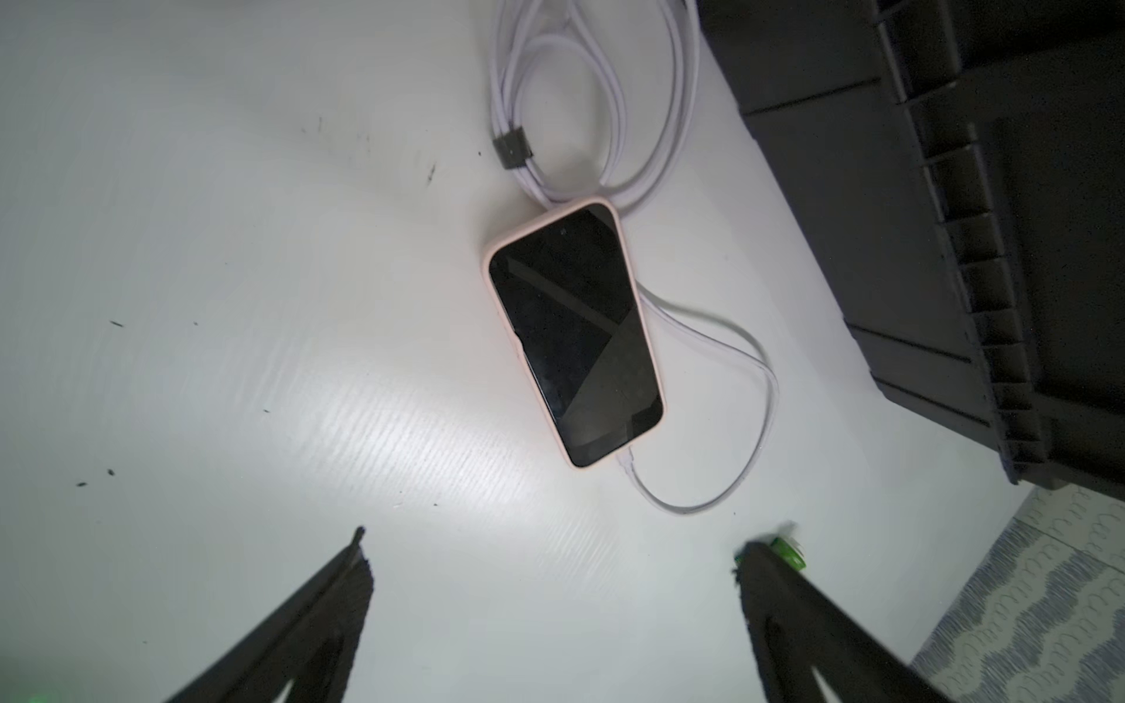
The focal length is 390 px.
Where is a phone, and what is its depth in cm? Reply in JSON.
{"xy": [556, 269], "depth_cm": 20.5}
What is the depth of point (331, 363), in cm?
19.4
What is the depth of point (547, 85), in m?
0.192
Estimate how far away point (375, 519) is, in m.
0.222
